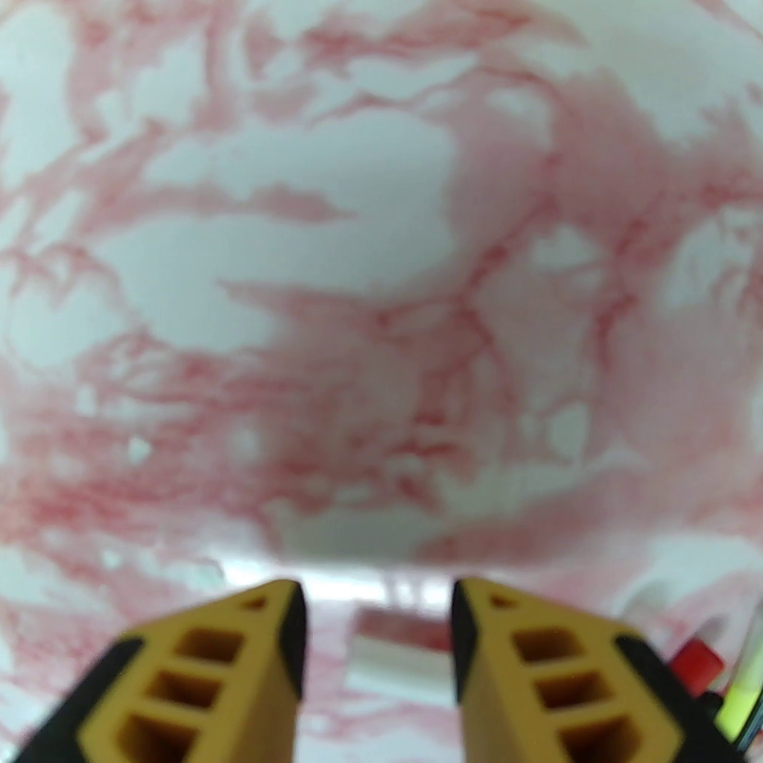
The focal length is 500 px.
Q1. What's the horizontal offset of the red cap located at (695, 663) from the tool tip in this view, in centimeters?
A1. It comes to 9.9cm right.

